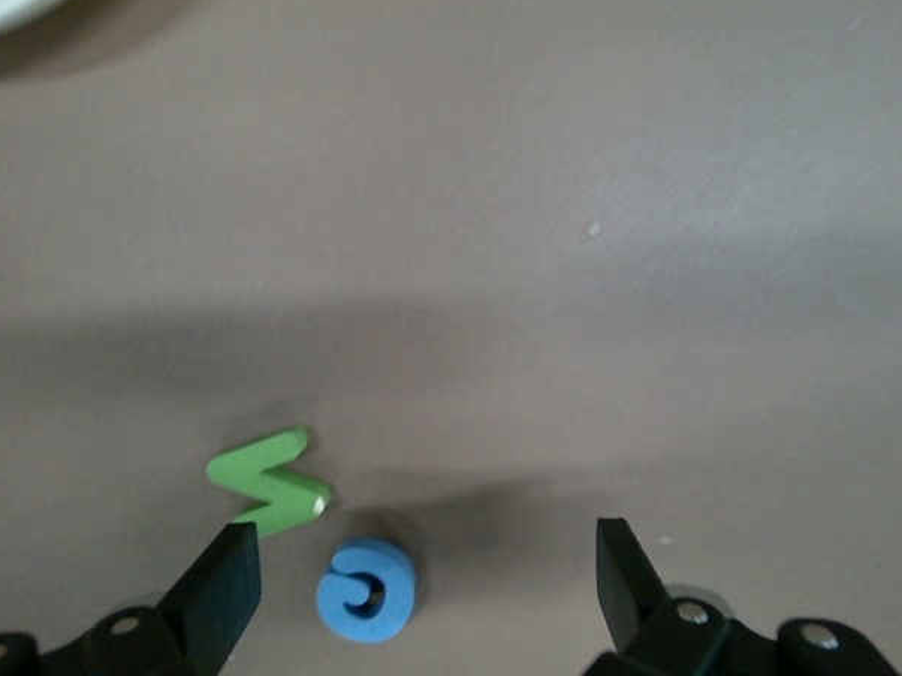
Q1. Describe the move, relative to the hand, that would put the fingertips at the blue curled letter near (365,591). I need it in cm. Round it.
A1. 2 centimetres to the left, 3 centimetres down, 2 centimetres forward

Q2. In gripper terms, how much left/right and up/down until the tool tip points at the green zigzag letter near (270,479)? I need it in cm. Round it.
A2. 5 centimetres to the left, 1 centimetre up

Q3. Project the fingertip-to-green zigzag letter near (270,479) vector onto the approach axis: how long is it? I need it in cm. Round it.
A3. 2 centimetres

